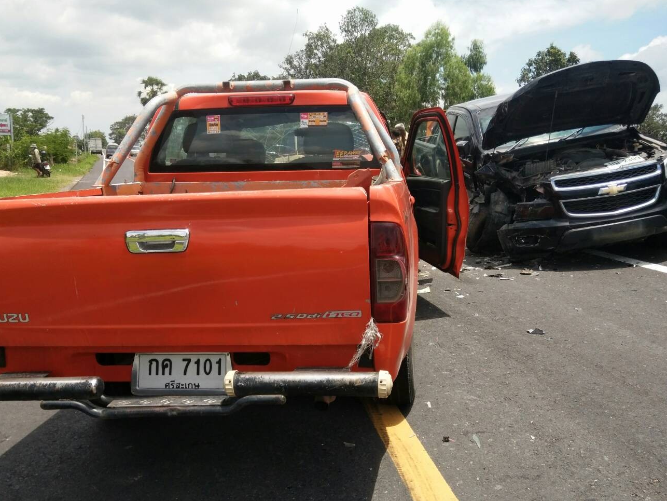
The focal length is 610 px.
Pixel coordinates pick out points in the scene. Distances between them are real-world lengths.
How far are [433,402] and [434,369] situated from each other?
1.79 ft

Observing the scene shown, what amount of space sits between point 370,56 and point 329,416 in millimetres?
51137

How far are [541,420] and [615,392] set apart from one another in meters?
0.64

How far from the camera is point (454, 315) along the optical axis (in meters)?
5.56

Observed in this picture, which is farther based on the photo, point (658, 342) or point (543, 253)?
point (543, 253)

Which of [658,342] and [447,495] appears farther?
[658,342]

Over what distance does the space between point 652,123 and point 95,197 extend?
65.0 meters

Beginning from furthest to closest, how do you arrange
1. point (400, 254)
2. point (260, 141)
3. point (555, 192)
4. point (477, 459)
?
point (555, 192) → point (260, 141) → point (477, 459) → point (400, 254)

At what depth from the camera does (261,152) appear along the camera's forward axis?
4413 millimetres

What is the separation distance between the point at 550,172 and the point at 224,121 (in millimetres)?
4512

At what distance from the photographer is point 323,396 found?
265cm

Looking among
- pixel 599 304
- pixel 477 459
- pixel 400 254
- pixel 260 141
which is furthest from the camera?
pixel 599 304

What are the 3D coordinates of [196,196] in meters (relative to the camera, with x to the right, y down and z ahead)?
(-0.58, -0.23, 2.55)

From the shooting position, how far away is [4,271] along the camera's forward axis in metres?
2.59

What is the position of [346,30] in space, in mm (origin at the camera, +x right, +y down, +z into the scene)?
(1094, -19092, 53177)

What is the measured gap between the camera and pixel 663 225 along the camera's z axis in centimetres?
710

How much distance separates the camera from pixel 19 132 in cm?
5019

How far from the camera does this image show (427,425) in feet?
11.3

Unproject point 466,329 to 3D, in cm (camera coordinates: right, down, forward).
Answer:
(111, 66, 514)

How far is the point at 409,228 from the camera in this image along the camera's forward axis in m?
3.13

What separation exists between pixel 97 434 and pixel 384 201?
2224mm

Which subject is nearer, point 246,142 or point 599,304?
point 246,142

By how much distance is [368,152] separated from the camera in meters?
4.36
